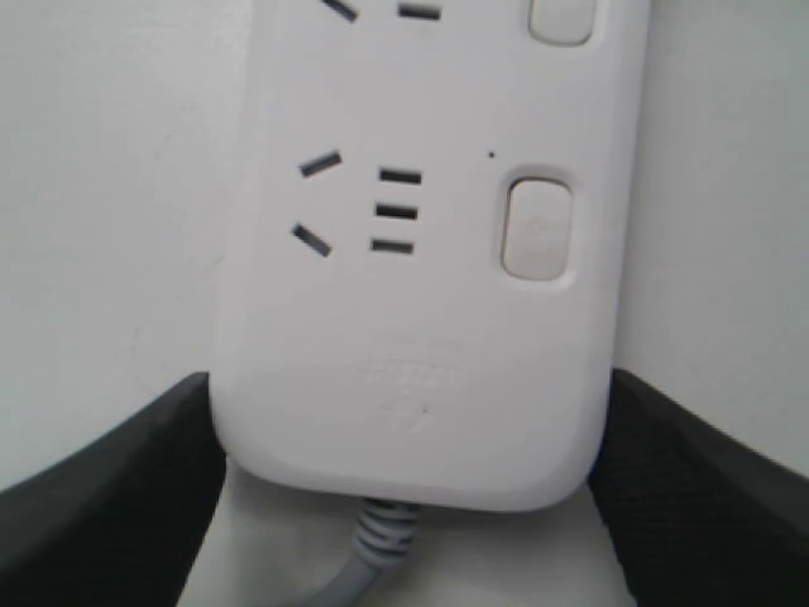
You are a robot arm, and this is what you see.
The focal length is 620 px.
From the end effector fingertips to the power strip located at (417, 329) it is 0.03 m.
